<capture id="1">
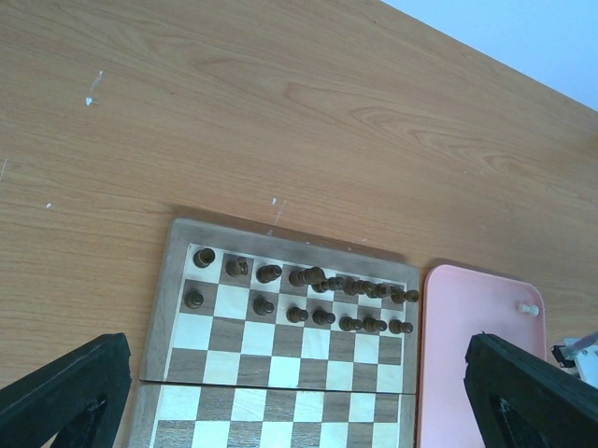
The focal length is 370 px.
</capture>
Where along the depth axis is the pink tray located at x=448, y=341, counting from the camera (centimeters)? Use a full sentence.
Measured from the camera, the pink tray located at x=448, y=341 is 45.8 centimeters away.
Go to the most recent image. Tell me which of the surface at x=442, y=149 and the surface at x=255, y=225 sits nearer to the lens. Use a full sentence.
Of the surface at x=442, y=149 and the surface at x=255, y=225, nearest the camera position is the surface at x=255, y=225.
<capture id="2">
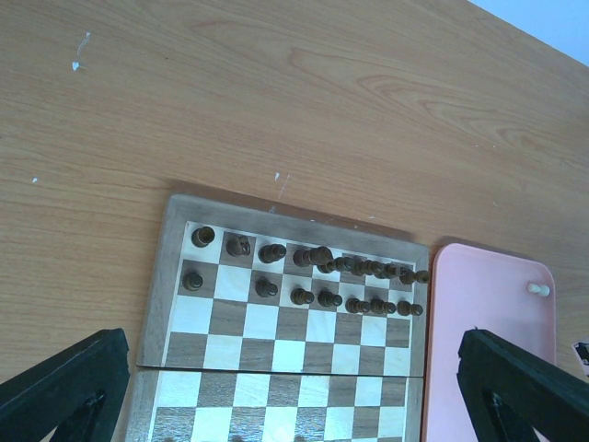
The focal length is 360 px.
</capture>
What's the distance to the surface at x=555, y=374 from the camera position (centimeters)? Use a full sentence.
Relative to the camera, the surface at x=555, y=374 sits at a depth of 6.7 centimeters.
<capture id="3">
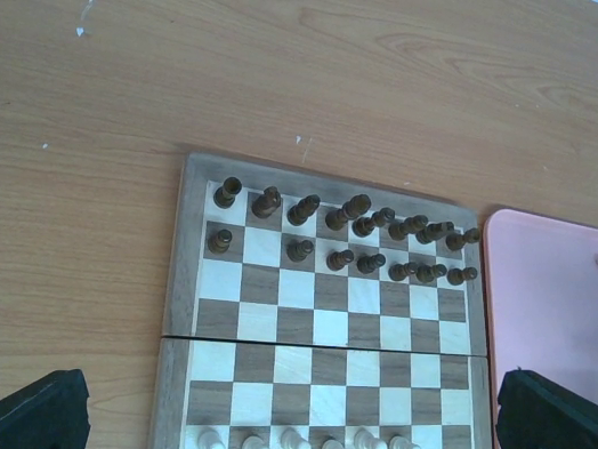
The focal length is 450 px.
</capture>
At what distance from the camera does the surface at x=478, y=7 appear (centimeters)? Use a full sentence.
The camera sees the surface at x=478, y=7 at a depth of 57.7 centimeters.
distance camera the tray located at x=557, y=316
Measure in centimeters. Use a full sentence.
Relative to the camera, the tray located at x=557, y=316 sits at a depth of 48.4 centimeters.
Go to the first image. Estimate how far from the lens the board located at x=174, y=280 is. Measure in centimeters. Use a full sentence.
The estimated depth of the board located at x=174, y=280 from the camera is 32.6 centimeters.
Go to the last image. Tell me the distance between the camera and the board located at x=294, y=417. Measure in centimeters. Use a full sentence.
The camera sees the board located at x=294, y=417 at a depth of 32.7 centimeters.
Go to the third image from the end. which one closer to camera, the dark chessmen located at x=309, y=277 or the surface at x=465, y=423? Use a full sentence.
For the dark chessmen located at x=309, y=277 versus the surface at x=465, y=423, closer to the camera is the dark chessmen located at x=309, y=277.
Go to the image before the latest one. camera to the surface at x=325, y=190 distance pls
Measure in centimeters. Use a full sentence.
The distance between the lens and the surface at x=325, y=190 is 39.5 centimeters.
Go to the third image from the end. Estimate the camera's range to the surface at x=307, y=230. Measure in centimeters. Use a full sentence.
Relative to the camera, the surface at x=307, y=230 sits at a depth of 41.4 centimeters.
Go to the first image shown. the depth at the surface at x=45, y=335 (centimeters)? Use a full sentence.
The surface at x=45, y=335 sits 30.0 centimeters from the camera.
